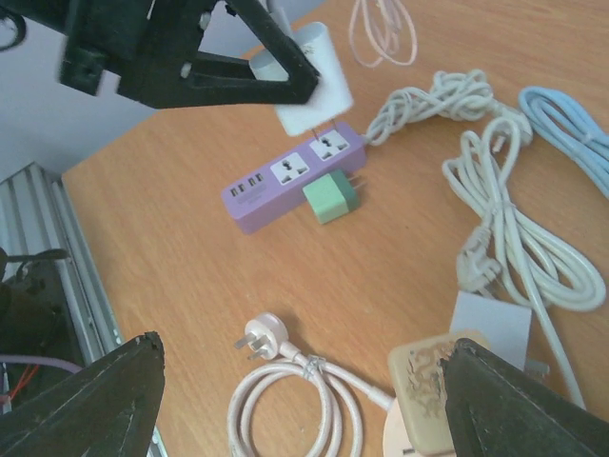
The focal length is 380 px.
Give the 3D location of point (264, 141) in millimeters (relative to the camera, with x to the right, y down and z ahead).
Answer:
(-48, -106, 474)

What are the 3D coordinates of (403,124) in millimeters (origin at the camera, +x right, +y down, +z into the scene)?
(110, -109, 403)

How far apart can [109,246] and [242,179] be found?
18.7 cm

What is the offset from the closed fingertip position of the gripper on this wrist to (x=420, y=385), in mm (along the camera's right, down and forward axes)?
(63, 52, 105)

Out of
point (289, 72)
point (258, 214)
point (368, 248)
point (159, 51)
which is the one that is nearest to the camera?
point (159, 51)

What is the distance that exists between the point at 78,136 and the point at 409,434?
2.064ft

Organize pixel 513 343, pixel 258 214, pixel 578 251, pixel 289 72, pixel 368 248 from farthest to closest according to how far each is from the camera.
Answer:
pixel 258 214 → pixel 368 248 → pixel 578 251 → pixel 513 343 → pixel 289 72

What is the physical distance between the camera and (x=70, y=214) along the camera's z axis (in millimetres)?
500

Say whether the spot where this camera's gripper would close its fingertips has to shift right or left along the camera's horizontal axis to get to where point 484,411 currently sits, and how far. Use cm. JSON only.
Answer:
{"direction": "right", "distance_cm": 3.7}

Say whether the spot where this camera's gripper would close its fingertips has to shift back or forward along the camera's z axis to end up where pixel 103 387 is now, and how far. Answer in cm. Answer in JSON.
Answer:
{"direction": "back", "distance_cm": 2.7}

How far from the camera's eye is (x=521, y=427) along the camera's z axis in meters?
0.062

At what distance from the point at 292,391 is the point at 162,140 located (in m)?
0.395

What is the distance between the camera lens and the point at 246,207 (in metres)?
0.381

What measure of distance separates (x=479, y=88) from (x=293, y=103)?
0.894 ft

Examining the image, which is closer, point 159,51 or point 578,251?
point 159,51

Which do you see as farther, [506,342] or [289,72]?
[506,342]

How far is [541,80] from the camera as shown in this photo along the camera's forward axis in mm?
412

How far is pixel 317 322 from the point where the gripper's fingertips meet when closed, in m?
0.238

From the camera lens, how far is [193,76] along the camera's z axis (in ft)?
0.530

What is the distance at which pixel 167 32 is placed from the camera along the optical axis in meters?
0.140

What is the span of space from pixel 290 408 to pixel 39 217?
438 millimetres

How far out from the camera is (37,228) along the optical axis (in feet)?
1.614

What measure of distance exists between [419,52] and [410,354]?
423 mm

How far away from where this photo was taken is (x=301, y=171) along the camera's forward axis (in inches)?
15.28

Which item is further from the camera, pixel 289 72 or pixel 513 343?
pixel 513 343

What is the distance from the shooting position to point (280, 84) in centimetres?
18.1

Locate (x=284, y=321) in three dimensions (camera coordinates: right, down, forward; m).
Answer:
(-0.015, 0.086, 0.336)
